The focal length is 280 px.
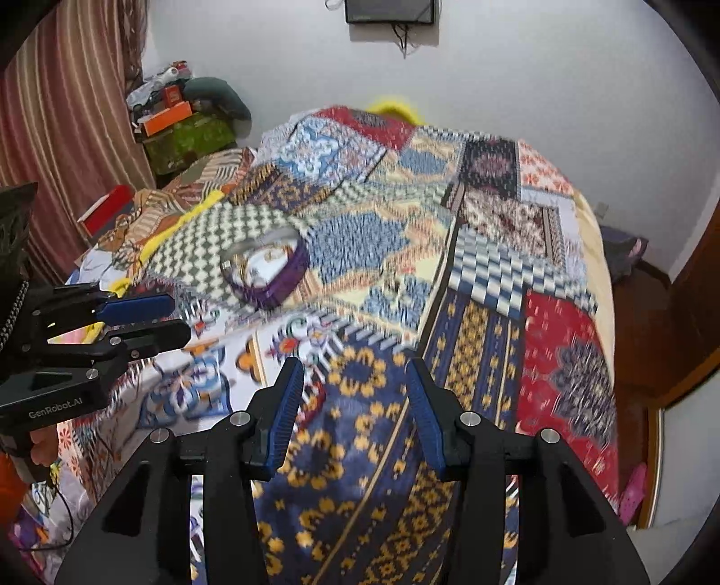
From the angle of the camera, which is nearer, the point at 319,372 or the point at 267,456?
the point at 267,456

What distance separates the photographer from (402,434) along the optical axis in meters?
0.162

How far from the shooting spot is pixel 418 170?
55.7 centimetres

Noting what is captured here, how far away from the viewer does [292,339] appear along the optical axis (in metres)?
0.214

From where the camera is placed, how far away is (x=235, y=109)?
1272 mm

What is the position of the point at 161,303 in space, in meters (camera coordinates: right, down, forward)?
(-0.130, 0.004, 0.160)

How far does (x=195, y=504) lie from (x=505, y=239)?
454 millimetres

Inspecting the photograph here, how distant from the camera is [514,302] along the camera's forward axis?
0.809 feet

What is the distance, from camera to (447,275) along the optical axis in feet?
0.827

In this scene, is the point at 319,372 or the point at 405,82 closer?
the point at 319,372

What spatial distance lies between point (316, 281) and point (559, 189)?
0.551 meters

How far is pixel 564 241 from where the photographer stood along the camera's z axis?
38.2 cm

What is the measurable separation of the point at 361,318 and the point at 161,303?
0.155m

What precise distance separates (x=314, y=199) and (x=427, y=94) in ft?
3.429

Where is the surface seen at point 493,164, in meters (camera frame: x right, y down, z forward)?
(0.336, -0.313, 0.539)

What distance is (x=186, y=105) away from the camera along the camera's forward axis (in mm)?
1023

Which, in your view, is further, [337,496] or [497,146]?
[497,146]

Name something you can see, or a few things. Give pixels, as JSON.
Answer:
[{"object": "screen", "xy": [389, 11]}]
